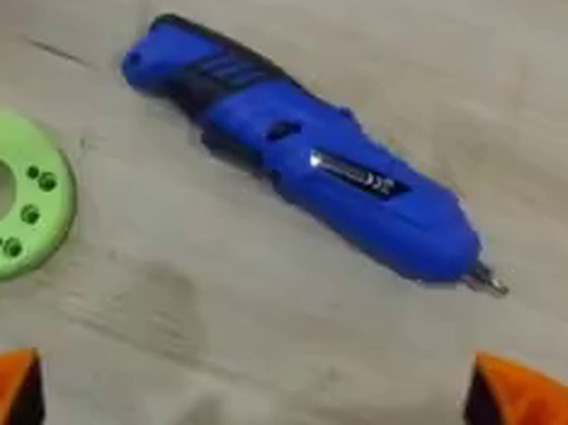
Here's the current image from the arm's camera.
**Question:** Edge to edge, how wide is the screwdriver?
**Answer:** 5.2 cm

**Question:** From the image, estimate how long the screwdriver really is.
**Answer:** 22.0 cm

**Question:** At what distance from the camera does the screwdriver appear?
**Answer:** 43.2 cm

